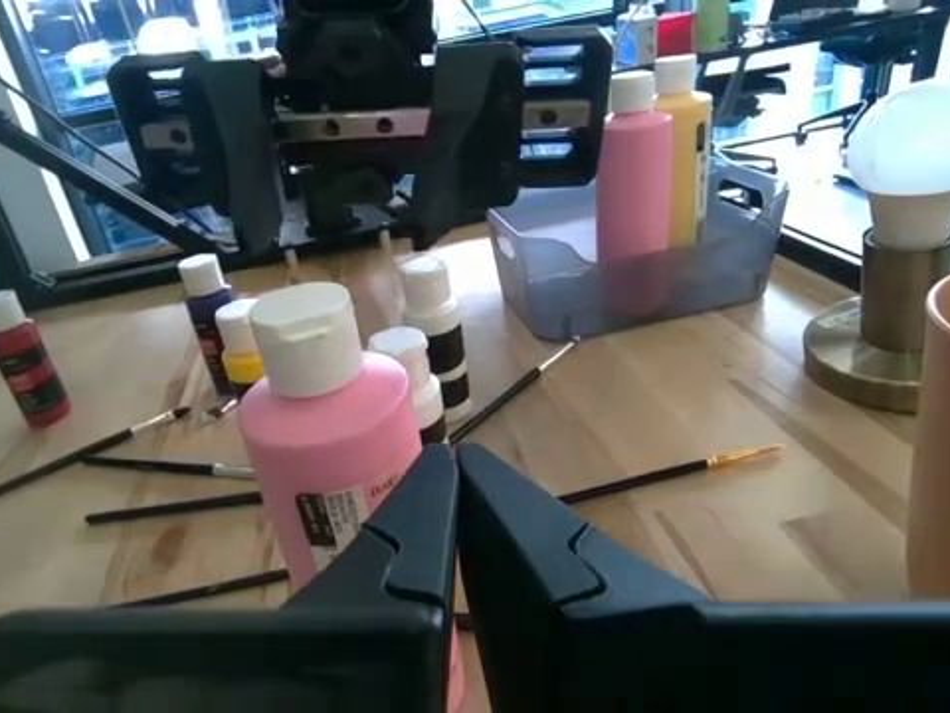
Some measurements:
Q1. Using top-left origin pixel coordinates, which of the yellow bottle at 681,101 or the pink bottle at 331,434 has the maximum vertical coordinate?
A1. The pink bottle

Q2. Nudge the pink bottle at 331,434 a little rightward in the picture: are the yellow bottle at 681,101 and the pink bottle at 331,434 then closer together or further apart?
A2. Closer together

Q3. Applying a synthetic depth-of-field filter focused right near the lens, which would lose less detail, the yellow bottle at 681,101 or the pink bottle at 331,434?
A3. The pink bottle

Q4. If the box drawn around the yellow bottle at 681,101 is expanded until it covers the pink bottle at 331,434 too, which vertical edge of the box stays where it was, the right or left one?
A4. Right

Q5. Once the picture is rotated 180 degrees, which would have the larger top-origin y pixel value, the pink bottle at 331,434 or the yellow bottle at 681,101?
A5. The yellow bottle

